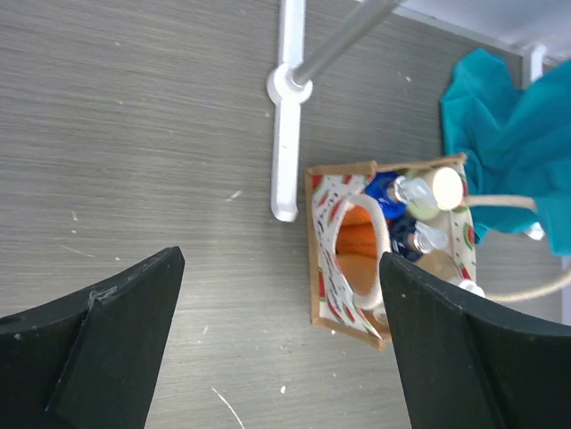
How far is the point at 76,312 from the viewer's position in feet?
0.255

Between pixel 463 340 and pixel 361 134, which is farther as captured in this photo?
pixel 361 134

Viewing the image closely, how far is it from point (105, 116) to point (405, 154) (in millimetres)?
437

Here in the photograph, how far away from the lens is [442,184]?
1.271 ft

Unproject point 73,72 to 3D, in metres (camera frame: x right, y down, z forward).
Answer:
(-0.247, -0.166, 0.402)

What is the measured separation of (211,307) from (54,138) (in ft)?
0.882

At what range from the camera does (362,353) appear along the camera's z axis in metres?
0.520

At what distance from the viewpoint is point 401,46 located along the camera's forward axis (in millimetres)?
573

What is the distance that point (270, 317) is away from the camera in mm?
472

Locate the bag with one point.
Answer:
[340, 268]

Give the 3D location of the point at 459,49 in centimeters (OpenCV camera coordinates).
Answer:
(31.1, -29.7, 61.9)

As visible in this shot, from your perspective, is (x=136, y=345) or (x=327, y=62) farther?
(x=327, y=62)

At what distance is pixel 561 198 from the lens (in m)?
0.335

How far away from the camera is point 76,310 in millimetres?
79

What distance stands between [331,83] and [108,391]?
512mm

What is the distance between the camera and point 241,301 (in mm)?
459

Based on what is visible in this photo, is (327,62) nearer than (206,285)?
Yes

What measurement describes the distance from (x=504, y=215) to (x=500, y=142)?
0.418ft
